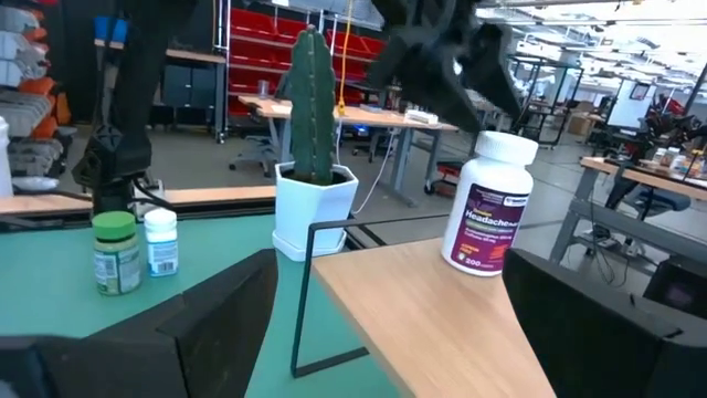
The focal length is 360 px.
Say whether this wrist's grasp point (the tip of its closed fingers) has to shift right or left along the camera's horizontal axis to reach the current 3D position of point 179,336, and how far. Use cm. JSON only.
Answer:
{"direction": "left", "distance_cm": 3.9}

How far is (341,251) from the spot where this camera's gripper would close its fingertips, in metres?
0.525

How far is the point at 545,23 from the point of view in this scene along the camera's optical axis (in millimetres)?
4146

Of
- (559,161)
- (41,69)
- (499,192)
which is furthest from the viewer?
(559,161)

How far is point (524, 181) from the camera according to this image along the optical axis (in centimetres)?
31.3

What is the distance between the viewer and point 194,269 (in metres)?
0.515

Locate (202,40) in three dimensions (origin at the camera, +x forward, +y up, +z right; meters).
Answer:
(3.565, 1.611, -1.528)

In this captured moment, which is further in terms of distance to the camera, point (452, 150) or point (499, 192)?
point (452, 150)

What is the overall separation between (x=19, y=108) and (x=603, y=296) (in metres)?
2.996

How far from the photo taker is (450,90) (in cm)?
28.7

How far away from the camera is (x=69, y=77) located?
10.750ft

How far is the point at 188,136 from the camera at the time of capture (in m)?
3.803

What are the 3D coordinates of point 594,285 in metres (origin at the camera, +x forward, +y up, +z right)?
(0.077, -0.018, 0.052)

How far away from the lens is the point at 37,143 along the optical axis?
8.325 feet

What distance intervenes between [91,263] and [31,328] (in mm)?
123

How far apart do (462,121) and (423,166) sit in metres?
3.998

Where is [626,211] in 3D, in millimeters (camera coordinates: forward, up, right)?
(2628, -81, 2021)

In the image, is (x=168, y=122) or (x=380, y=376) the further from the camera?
(x=168, y=122)

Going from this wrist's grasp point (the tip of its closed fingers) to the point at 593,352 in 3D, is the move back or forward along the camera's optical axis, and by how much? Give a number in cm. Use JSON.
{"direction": "back", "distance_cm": 3.8}

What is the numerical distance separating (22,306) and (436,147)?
338.5cm

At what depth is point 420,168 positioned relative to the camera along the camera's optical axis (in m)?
4.160

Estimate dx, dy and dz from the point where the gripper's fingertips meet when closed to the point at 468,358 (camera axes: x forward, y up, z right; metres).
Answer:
(0.129, -0.087, 0.066)

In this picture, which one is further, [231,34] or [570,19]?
[570,19]

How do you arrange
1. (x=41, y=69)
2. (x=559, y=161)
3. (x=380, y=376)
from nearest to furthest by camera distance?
(x=380, y=376) → (x=41, y=69) → (x=559, y=161)

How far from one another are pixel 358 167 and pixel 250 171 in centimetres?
121.6

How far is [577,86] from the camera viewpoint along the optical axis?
159.58 inches

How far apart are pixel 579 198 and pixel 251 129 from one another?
297.1cm
